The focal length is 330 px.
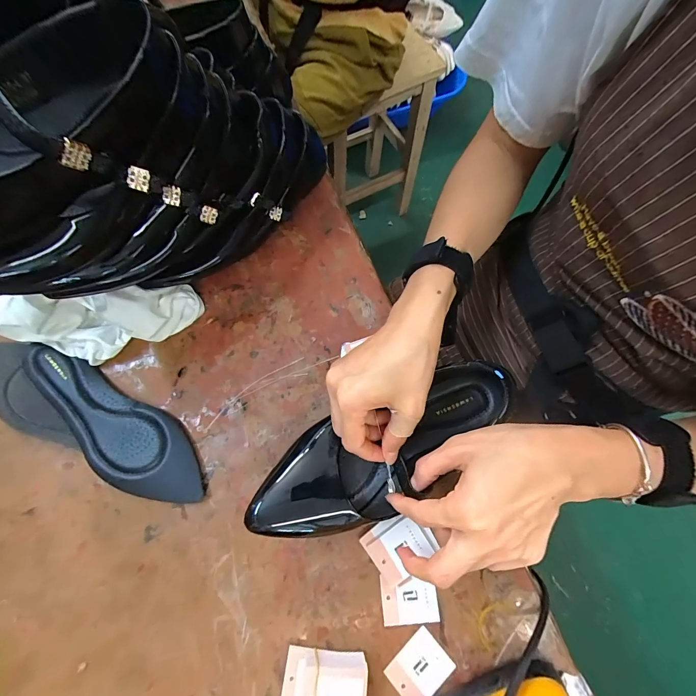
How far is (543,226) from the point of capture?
1.149 feet

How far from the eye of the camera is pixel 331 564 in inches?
11.96

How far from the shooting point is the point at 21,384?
0.338 metres

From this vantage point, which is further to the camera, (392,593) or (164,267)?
(164,267)

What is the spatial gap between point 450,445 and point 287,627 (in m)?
0.219

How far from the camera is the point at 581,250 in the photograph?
26.0cm

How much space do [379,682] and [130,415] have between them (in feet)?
1.089

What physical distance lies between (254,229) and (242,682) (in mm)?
425

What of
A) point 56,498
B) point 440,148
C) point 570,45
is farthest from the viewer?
point 440,148

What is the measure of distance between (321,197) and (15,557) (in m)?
0.489

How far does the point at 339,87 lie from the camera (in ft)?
2.012

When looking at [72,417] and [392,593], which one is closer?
[392,593]

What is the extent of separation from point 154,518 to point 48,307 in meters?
0.229

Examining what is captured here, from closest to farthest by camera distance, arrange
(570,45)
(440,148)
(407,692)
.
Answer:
1. (570,45)
2. (407,692)
3. (440,148)

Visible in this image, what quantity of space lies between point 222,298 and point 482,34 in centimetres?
33.8

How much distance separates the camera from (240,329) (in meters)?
0.364

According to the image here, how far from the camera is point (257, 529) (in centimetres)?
25.6

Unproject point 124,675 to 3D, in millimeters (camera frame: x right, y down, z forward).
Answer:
(-189, 277, 276)

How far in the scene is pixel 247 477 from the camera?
32.1 centimetres

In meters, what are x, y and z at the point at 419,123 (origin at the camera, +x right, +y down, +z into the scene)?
(0.197, -0.618, 0.897)

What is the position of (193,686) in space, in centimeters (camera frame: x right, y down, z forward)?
(-12.9, 28.3, 27.3)

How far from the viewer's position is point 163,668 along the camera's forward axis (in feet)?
0.909

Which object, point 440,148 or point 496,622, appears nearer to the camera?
point 496,622
